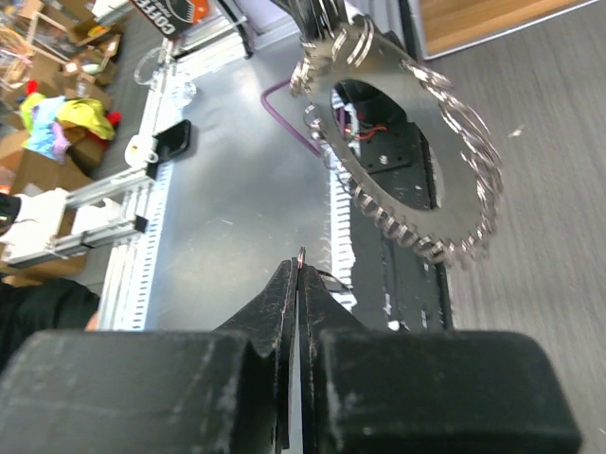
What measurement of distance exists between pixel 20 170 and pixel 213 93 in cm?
177.2

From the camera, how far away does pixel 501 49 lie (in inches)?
19.16

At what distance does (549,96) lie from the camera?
17.11 inches

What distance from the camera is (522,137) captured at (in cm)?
43.1

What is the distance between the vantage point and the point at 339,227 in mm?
503

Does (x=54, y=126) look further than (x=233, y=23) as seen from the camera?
Yes

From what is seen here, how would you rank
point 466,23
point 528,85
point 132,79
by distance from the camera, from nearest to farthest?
point 528,85, point 466,23, point 132,79

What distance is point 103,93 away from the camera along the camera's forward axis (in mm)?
2665

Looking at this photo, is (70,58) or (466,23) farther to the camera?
(70,58)

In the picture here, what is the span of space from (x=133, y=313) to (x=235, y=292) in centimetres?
21.7

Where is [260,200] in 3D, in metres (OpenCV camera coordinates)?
(-0.069, -0.042, 0.585)

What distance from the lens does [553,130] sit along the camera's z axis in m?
0.418

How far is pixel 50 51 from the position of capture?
2977 mm

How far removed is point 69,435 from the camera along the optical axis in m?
0.029

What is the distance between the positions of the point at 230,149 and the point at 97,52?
294.6 centimetres

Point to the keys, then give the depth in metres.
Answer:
(445, 152), 0.153 metres

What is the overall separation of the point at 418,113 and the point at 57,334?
14.2 cm

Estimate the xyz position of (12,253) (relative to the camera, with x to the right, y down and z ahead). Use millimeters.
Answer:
(-625, 59, 785)
